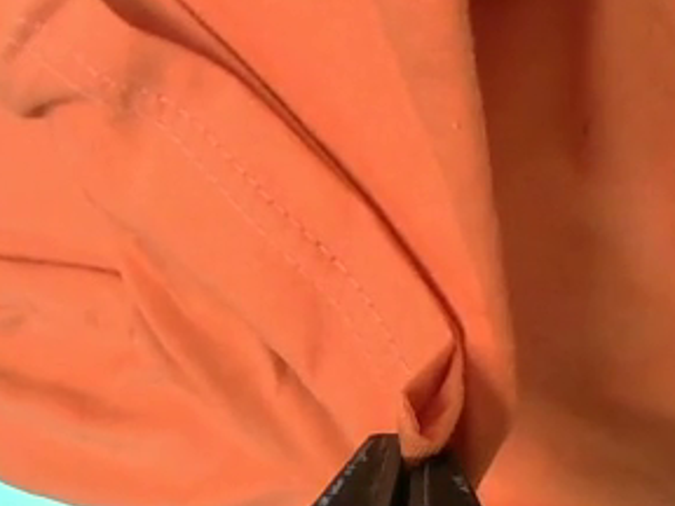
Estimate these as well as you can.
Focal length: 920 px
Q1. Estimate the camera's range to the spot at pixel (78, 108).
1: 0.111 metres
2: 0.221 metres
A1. 2

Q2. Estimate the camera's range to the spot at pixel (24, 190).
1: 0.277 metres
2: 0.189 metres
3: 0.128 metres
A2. 1

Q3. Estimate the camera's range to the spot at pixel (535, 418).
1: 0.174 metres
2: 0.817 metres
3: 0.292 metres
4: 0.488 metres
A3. 1

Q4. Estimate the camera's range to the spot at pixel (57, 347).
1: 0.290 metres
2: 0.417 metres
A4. 1

